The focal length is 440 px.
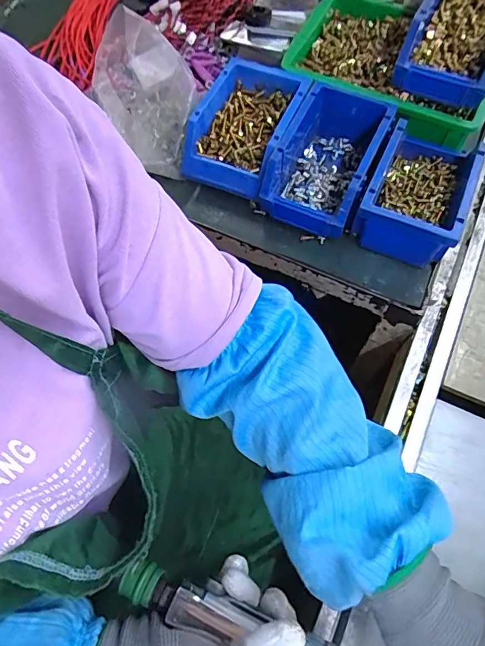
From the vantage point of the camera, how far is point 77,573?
248mm

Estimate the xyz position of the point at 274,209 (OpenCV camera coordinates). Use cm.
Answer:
(3.7, -13.0, 49.8)

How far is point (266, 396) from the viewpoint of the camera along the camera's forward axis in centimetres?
28.9

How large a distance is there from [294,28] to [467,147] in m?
0.282

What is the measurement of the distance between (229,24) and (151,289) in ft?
1.709

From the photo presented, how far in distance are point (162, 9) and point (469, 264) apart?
54.9 centimetres

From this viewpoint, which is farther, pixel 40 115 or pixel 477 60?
pixel 477 60

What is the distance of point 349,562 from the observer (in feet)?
0.831

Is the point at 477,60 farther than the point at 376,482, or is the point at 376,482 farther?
the point at 477,60

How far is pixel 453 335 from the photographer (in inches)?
18.92

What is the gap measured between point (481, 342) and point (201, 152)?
0.382 metres

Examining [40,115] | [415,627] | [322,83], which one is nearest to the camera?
[40,115]

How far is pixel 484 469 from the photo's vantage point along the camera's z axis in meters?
0.420

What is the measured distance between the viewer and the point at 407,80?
48.8 cm

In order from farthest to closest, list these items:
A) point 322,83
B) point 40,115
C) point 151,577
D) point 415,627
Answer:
1. point 322,83
2. point 151,577
3. point 415,627
4. point 40,115

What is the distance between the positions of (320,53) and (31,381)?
54.3 centimetres

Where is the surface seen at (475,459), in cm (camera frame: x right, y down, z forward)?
(22.6, 13.2, 42.2)

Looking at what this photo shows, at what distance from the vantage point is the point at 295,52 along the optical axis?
571mm

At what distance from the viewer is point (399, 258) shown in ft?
1.611

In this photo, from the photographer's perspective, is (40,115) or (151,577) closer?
(40,115)

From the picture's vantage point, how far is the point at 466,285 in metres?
0.508

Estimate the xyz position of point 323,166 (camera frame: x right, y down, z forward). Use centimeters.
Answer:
(10.0, -19.2, 53.4)

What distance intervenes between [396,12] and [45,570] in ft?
2.292
